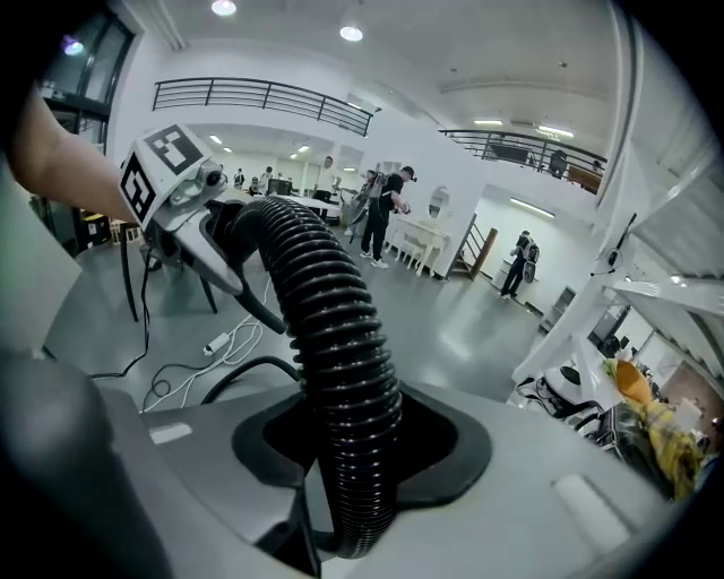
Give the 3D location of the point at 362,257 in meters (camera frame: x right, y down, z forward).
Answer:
(0.004, -0.628, 2.882)

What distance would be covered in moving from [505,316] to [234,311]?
377.4 cm

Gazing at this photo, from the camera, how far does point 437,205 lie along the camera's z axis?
2777 millimetres

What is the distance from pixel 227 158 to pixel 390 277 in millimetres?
5693

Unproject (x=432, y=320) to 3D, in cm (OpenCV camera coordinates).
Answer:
(77.1, 29.2, 178.7)

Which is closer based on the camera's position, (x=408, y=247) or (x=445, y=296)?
(x=445, y=296)

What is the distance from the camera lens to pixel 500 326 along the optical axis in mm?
2114

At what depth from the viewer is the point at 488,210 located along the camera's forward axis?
12.972 ft

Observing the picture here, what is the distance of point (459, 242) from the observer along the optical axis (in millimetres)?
2614

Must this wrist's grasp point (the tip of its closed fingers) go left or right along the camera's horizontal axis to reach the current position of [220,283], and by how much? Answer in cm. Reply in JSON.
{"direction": "left", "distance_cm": 13.1}

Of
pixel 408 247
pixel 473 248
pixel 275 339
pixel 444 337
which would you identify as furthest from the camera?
pixel 473 248

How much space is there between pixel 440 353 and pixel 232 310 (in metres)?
1.76

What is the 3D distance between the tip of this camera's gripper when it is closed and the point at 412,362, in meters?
1.27

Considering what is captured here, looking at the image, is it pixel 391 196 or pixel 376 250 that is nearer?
pixel 391 196

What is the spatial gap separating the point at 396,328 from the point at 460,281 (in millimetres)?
2620

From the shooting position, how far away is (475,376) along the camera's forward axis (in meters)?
1.22

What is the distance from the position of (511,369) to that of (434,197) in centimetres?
294.4

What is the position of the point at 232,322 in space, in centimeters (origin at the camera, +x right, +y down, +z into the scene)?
(-94.2, 21.0, 106.2)

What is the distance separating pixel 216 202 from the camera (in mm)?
153

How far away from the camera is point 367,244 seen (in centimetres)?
288.0

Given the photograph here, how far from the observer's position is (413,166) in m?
2.98

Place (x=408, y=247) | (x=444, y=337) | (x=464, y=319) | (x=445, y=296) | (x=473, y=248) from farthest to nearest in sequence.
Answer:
(x=473, y=248), (x=408, y=247), (x=445, y=296), (x=464, y=319), (x=444, y=337)

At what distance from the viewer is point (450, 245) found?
273.3 cm

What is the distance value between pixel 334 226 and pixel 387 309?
339.8 cm

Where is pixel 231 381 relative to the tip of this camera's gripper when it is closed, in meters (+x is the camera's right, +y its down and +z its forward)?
(-0.709, 0.427, 0.634)

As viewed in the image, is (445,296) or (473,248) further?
(473,248)

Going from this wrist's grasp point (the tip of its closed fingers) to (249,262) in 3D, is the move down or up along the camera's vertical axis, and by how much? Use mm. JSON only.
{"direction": "up", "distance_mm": 420}
